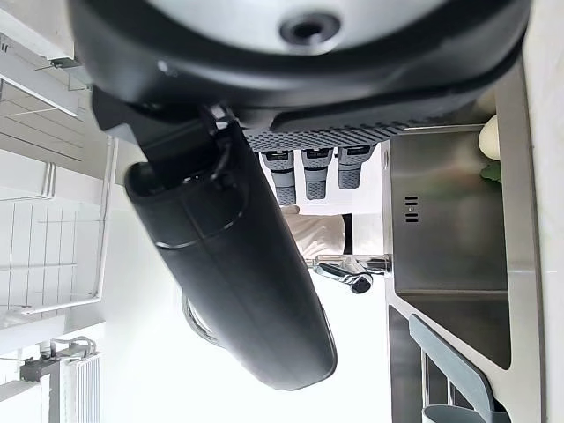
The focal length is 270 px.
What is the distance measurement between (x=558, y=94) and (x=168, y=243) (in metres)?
0.203

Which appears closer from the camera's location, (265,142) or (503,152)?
(265,142)

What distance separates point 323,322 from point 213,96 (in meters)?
0.066

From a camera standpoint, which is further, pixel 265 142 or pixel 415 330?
pixel 415 330

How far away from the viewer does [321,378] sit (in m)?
0.083

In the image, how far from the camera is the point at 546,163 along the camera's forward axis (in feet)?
0.497

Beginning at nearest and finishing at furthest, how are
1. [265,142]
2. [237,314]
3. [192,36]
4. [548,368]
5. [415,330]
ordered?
[192,36] → [237,314] → [265,142] → [548,368] → [415,330]

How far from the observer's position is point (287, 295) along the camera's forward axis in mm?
67

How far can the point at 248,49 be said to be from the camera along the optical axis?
0.044 m

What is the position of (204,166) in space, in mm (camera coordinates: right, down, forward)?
(-16, -11, 56)

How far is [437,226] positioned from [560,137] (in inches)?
11.63

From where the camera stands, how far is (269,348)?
72 mm

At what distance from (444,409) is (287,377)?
26.6 cm

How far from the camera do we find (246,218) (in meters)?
0.058

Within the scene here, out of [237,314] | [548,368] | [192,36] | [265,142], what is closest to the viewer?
[192,36]

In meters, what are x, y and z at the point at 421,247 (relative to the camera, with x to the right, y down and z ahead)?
(0.221, 0.046, 0.418)

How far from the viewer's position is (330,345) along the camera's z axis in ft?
0.264

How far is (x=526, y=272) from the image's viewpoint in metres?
0.165

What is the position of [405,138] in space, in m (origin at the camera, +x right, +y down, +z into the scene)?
(0.201, -0.128, 0.431)

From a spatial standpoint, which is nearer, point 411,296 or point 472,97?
point 472,97

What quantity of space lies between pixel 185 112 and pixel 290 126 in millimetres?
23

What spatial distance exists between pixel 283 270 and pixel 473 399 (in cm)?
26.6

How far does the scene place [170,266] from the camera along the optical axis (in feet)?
0.200
